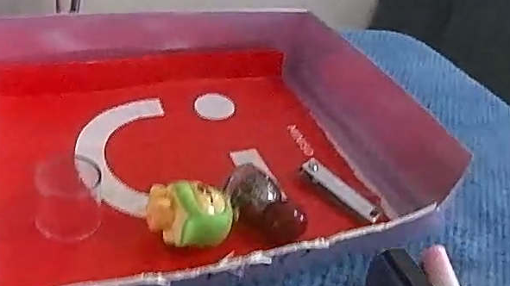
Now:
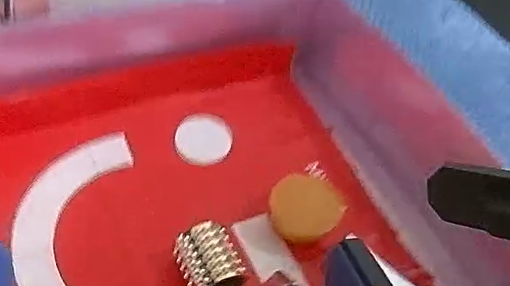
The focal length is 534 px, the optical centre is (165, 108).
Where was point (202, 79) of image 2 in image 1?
[216, 71]
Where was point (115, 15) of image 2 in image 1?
[158, 14]
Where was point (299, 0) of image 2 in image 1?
[286, 20]
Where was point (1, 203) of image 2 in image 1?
[69, 126]
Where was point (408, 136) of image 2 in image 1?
[361, 105]
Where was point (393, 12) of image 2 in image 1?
[375, 53]
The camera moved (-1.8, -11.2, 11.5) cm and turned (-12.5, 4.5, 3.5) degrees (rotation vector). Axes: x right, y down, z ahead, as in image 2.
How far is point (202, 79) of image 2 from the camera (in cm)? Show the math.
In image 1: (216, 71)
Lens distortion: small
Without the rotation = (216, 71) rotated by (12.5, -4.5, -3.5) degrees = (169, -51)
Parallax in y = -51 - 79 = -130 px
Pixels from centre = -51 - 108 = -159 px
Depth = (focal length × move down - pixels from centre × move ahead) / parallax = (534 × (-11.2) - (-159) × 11.5) / (-130) = (-5980.8 - (-1828.5)) / (-130) = -4152.3 / (-130) = 31.9 cm
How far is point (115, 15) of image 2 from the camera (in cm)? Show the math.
In image 1: (158, 14)
Lens distortion: small
Without the rotation = (158, 14) rotated by (12.5, -4.5, -3.5) degrees = (104, -112)
Parallax in y = -112 - 15 = -127 px
Pixels from centre = -112 - 108 = -220 px
Depth = (focal length × move down - pixels from centre × move ahead) / parallax = (534 × (-11.2) - (-220) × 11.5) / (-127) = (-5980.8 - (-2530)) / (-127) = -3450.8 / (-127) = 27.2 cm
